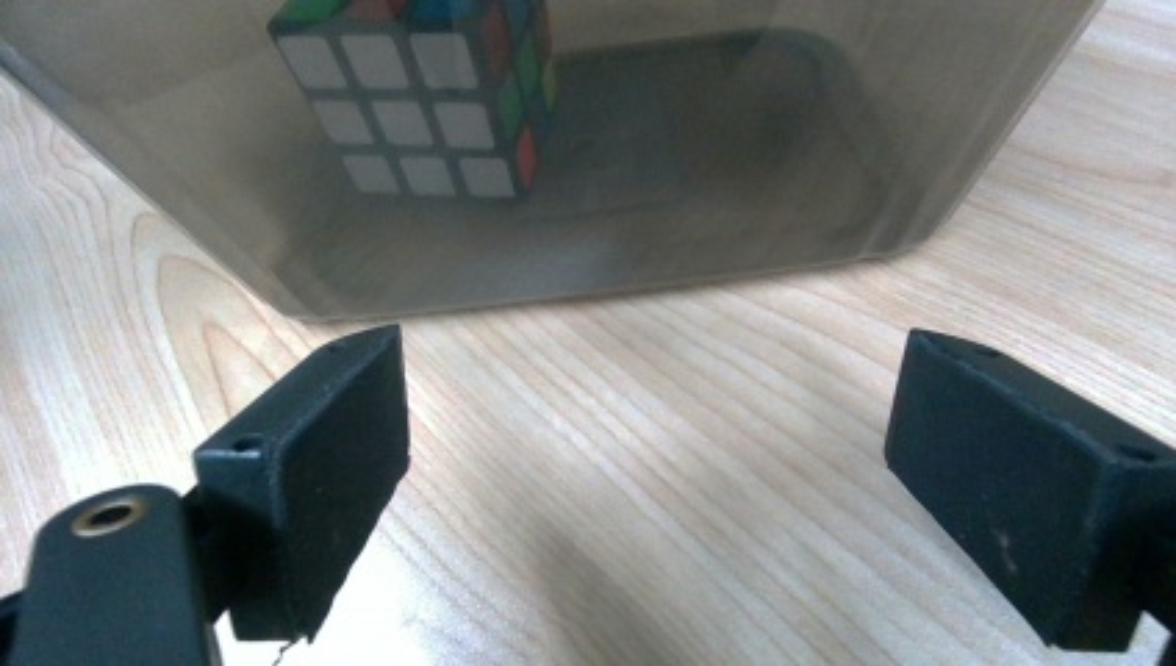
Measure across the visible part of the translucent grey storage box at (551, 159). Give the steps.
Physical span ≈ 18.1 cm
Edge pixels: (106, 159), (986, 159)
Span in the image = 986 - 106 = 880 px
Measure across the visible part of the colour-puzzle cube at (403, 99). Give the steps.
Physical span ≈ 4.4 cm
Edge pixels: (309, 99), (553, 99)
Span in the image = 553 - 309 = 244 px
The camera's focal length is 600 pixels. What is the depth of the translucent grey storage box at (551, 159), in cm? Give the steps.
Distance from the camera = focal length * physical span / span in the image = 600 * 18.1 / 880 = 12.3 cm
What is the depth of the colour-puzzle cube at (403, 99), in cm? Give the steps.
Distance from the camera = focal length * physical span / span in the image = 600 * 4.4 / 244 = 10.8 cm
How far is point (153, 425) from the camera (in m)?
0.16
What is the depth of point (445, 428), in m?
0.15
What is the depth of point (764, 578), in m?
0.12
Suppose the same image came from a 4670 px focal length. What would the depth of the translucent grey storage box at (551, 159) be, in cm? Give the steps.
Distance from the camera = focal length * physical span / span in the image = 4670 * 18.1 / 880 = 96.1 cm
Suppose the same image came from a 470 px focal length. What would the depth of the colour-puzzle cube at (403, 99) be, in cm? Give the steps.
Distance from the camera = focal length * physical span / span in the image = 470 * 4.4 / 244 = 8.5 cm
